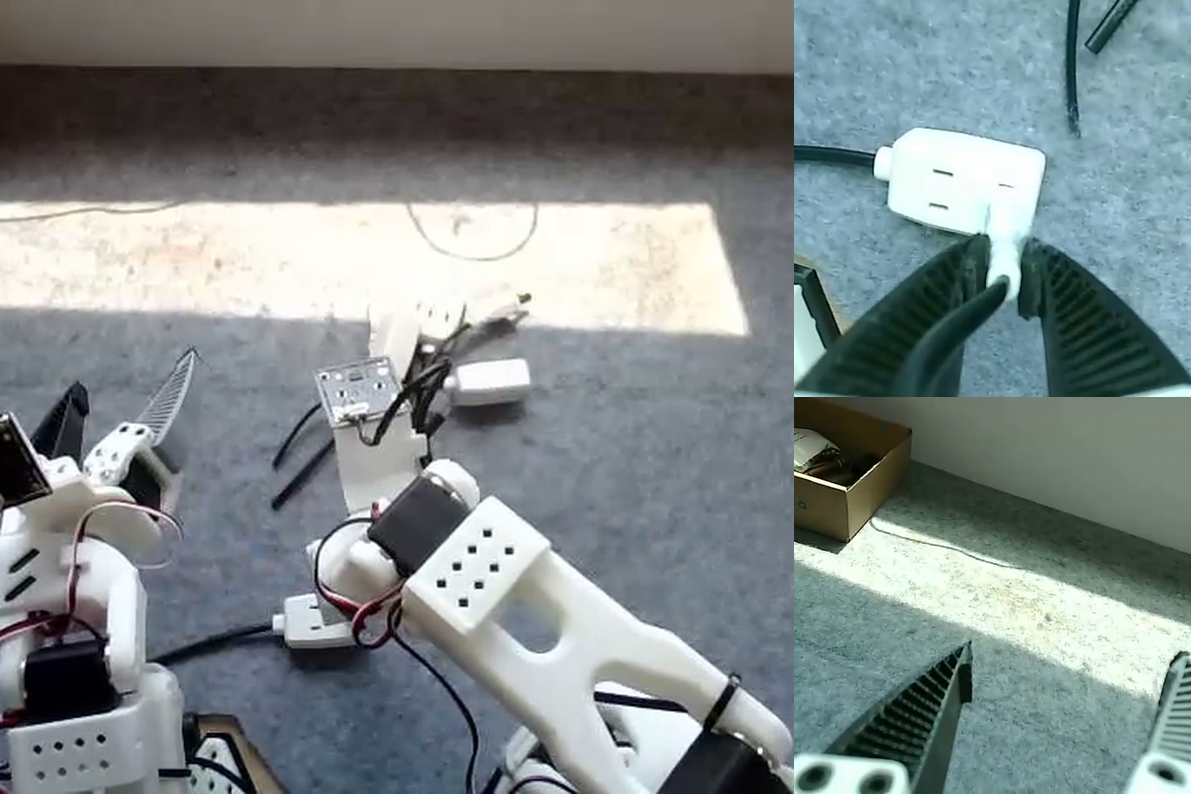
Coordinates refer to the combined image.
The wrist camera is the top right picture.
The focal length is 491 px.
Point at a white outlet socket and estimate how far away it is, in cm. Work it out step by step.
Position in the image: (966, 182)
Edge pixels: (874, 164), (1037, 199)
Size in pixels = √((1037 - 874)² + (199 - 164)²) = 167 px
Actual size ≈ 5.7 cm
Distance from the camera = focal length · actual size / size in pixels = 491 · 5.7 / 167 = 16.8 cm
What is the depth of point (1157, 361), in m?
0.085
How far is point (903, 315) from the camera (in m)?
0.094
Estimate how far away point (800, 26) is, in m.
0.168
